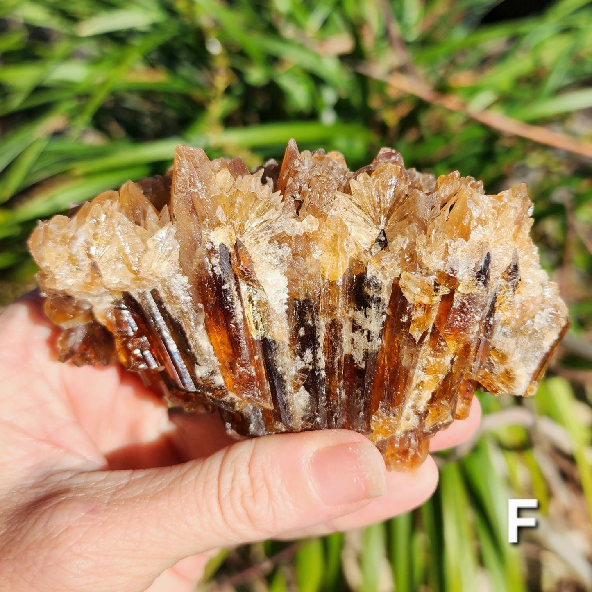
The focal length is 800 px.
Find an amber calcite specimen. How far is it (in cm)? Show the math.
Pixel: (307, 293)
Edges: (41, 268), (563, 314)
Apparent size = √((563 − 41)² + (314 − 268)²) = 524 px
Real size ≈ 11.0 cm
Distance from the camera = focal length × real size ÷ apparent size = 800 × 11.0 ÷ 524 = 16.8 cm
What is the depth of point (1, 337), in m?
0.200
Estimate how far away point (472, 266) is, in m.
0.161
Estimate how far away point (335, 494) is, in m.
0.172
